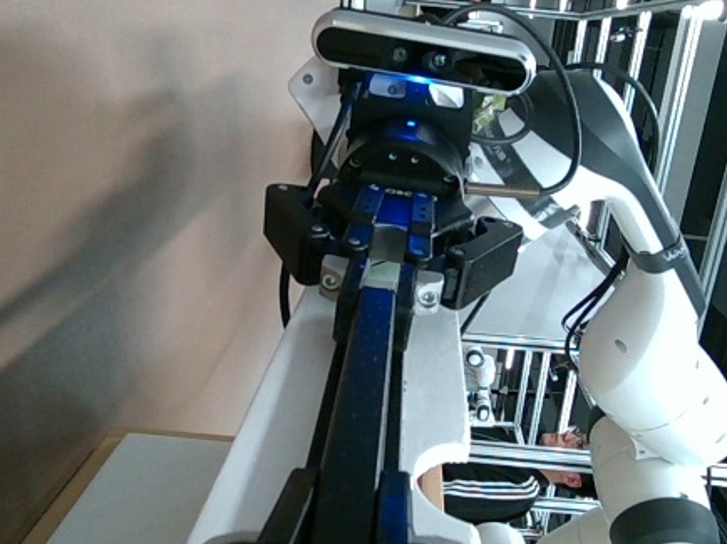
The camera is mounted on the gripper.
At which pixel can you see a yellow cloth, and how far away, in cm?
not found
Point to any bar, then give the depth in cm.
<372, 354>, 19 cm
